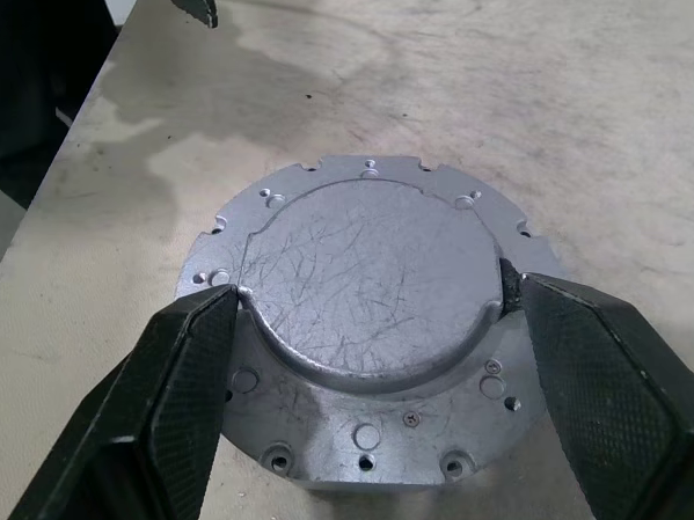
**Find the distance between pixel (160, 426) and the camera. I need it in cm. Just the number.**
6.0

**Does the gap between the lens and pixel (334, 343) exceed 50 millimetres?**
yes

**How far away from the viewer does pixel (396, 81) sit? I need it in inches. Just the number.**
8.5

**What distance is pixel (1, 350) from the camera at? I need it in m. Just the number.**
0.138

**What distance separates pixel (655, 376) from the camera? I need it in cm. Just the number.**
6.2

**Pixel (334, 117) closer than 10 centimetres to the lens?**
no

